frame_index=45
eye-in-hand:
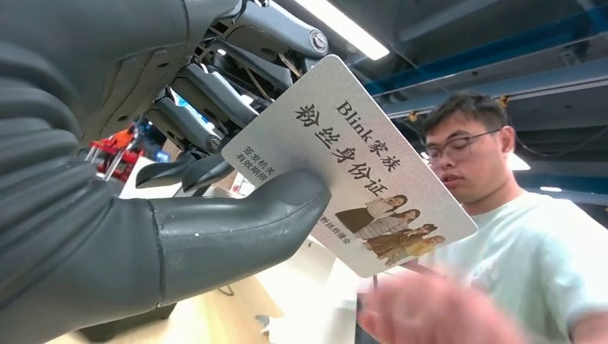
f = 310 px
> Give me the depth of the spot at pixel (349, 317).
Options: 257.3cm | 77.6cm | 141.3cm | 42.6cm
42.6cm
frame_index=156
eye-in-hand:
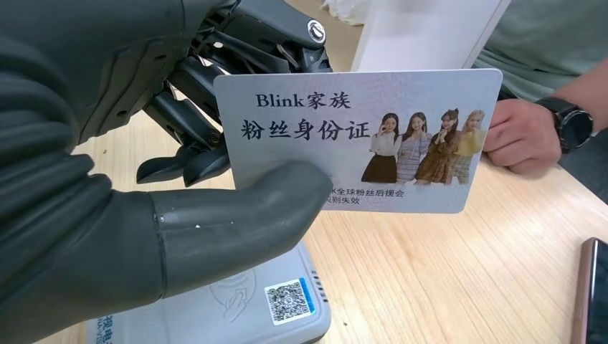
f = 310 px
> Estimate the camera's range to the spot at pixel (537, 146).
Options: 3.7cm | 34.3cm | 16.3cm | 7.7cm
34.3cm
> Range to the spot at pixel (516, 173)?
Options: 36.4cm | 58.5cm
36.4cm
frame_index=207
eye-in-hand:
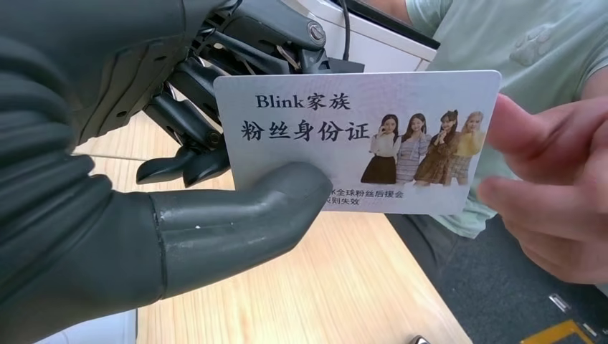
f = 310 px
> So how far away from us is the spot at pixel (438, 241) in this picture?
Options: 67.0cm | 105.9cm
67.0cm
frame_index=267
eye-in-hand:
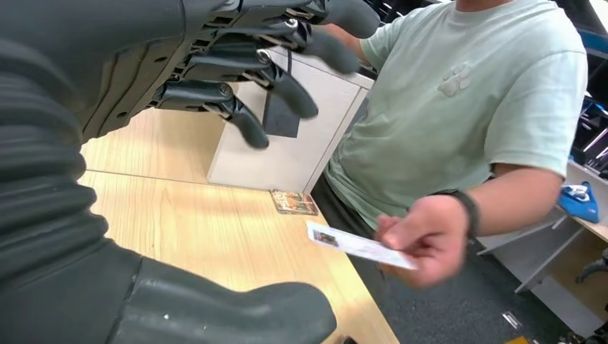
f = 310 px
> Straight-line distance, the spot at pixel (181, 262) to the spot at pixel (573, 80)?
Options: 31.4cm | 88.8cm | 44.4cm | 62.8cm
62.8cm
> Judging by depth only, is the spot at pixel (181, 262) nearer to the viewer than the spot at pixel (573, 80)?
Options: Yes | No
Yes
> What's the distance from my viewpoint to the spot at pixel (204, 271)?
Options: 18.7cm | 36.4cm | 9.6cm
36.4cm
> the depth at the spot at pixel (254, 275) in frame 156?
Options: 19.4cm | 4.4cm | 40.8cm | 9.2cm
19.4cm
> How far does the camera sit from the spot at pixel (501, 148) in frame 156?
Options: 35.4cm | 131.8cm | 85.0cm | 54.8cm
35.4cm
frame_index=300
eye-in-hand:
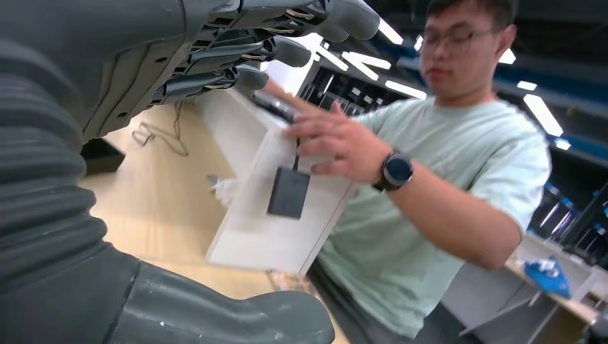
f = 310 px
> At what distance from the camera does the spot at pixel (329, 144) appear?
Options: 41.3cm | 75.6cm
41.3cm
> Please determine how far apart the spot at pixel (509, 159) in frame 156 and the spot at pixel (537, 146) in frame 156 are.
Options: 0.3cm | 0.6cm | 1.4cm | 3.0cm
3.0cm
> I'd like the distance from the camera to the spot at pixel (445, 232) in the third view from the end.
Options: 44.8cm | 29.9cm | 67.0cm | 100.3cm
67.0cm
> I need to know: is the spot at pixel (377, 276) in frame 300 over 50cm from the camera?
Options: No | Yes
Yes
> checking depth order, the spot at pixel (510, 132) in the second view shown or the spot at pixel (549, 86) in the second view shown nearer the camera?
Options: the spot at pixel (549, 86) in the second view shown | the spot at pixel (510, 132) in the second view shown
the spot at pixel (510, 132) in the second view shown
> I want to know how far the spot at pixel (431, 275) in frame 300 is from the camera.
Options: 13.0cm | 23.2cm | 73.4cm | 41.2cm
73.4cm
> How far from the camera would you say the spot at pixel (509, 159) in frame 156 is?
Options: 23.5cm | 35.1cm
35.1cm
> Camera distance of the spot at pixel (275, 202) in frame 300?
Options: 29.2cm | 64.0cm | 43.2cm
43.2cm
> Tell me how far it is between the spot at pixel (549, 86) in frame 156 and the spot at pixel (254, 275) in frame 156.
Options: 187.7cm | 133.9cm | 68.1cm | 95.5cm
68.1cm
